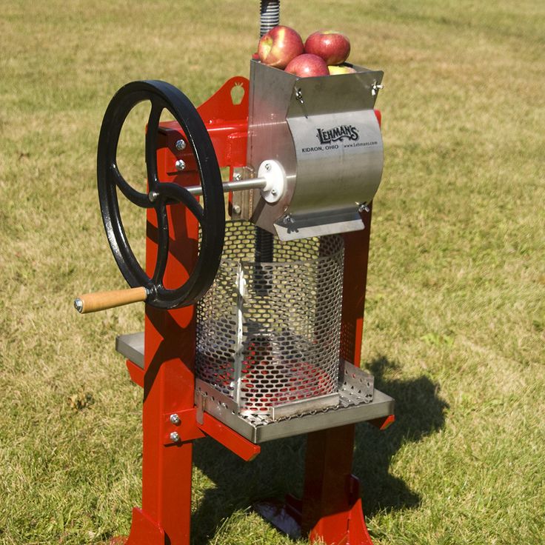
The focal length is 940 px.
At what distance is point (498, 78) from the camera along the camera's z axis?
11133 mm

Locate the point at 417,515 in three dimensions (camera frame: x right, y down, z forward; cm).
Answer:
(55, 93, 359)

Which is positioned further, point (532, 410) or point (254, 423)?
point (532, 410)

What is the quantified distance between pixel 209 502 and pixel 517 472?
1.26 m

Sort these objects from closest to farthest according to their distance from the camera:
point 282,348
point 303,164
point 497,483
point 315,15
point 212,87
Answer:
point 303,164 < point 282,348 < point 497,483 < point 212,87 < point 315,15

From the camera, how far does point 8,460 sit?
379cm

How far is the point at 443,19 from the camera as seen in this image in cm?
1541

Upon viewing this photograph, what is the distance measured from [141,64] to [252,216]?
8.32 m

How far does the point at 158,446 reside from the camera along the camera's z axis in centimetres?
285

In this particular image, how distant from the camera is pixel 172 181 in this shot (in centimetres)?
261

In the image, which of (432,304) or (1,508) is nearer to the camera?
(1,508)

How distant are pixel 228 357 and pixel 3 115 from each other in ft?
20.5

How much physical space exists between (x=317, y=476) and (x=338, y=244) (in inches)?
33.7

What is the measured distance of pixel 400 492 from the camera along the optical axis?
3.73 meters

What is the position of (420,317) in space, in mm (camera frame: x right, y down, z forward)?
(825, 249, 5234)

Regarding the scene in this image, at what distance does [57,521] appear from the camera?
11.4ft

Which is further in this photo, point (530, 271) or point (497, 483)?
point (530, 271)

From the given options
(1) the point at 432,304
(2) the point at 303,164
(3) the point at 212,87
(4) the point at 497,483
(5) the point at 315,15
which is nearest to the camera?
(2) the point at 303,164

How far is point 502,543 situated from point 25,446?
1.93 meters

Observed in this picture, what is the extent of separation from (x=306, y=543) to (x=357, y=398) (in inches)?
29.6

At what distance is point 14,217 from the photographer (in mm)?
6293

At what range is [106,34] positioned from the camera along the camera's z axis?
1227 centimetres

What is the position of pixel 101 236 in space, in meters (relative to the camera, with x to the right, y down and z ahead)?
(-1.09, -0.23, 6.04)
